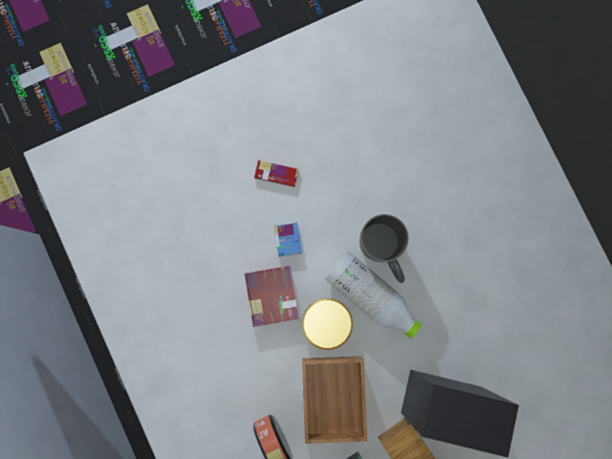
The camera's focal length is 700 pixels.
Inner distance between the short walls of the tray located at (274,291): 9 centimeters
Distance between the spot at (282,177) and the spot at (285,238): 11 centimeters
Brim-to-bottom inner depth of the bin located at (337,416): 5 centimeters
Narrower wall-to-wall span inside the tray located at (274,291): 7 centimeters
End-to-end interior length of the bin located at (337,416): 12 centimeters
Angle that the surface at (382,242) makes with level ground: 0°
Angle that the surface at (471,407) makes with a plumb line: 90°
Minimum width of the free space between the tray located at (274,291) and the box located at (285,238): 2 centimeters
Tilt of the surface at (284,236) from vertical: 90°
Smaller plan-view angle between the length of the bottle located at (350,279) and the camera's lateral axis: 40°
